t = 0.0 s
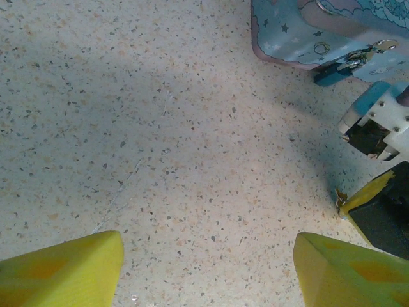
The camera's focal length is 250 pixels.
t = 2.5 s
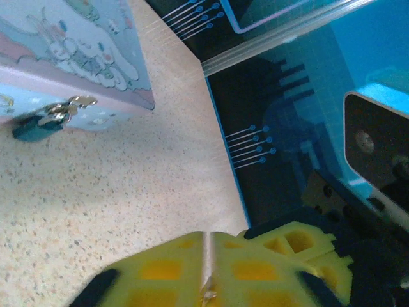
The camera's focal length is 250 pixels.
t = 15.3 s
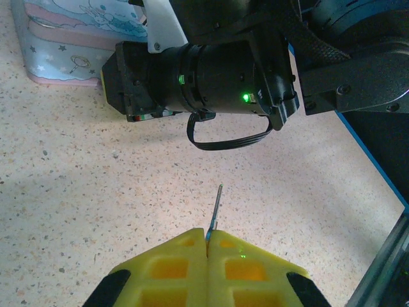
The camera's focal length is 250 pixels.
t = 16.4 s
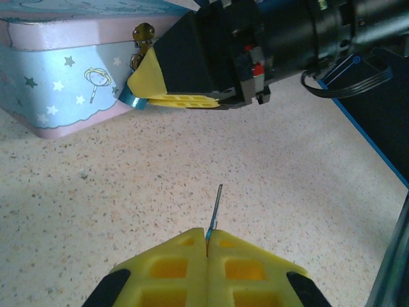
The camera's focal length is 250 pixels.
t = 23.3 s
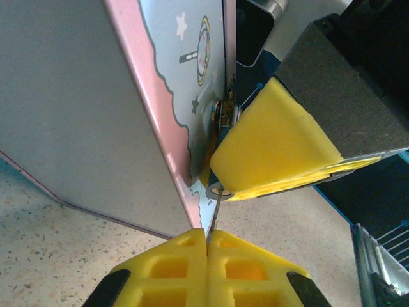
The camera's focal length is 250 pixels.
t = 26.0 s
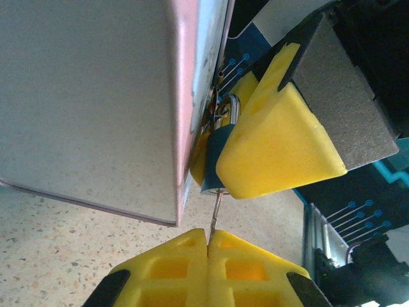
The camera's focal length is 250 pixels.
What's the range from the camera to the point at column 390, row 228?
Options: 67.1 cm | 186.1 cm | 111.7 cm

67.1 cm

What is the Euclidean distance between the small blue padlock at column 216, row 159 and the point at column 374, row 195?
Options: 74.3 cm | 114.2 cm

74.3 cm

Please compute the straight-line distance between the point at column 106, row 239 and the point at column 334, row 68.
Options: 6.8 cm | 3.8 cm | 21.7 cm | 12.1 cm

21.7 cm

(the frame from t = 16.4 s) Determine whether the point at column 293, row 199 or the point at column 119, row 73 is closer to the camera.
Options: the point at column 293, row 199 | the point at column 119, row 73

the point at column 119, row 73

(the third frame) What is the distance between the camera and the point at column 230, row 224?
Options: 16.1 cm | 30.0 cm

30.0 cm

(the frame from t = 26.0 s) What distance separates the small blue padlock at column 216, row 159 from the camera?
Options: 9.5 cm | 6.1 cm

9.5 cm

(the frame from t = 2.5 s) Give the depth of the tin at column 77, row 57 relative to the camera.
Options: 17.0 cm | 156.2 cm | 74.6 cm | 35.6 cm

17.0 cm

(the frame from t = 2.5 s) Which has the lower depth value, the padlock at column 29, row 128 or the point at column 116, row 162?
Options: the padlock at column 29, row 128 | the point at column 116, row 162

the padlock at column 29, row 128

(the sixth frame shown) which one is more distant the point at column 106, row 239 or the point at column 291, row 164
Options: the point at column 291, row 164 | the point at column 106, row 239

the point at column 106, row 239

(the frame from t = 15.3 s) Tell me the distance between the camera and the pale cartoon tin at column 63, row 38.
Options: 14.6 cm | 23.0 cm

23.0 cm

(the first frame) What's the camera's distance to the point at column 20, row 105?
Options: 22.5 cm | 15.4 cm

15.4 cm

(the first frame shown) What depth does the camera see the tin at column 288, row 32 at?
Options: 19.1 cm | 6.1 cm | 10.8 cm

19.1 cm

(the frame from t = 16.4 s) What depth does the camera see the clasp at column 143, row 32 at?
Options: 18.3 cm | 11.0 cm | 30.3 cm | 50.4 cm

18.3 cm

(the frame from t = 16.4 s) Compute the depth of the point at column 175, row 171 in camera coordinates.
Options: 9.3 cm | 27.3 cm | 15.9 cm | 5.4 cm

27.3 cm

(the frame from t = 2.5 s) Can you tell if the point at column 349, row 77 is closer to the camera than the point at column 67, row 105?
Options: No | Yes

No

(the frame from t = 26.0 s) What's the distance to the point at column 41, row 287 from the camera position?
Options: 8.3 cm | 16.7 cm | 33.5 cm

16.7 cm

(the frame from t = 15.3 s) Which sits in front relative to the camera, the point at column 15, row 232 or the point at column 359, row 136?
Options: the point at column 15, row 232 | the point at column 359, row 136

the point at column 15, row 232

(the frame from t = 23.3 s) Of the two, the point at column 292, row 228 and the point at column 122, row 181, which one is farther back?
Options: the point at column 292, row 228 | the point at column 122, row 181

the point at column 292, row 228

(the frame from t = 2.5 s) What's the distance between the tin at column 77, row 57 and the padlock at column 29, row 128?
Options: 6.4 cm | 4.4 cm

6.4 cm

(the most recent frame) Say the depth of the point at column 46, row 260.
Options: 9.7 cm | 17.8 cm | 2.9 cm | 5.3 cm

17.8 cm

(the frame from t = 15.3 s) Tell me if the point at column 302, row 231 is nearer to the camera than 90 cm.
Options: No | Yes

Yes

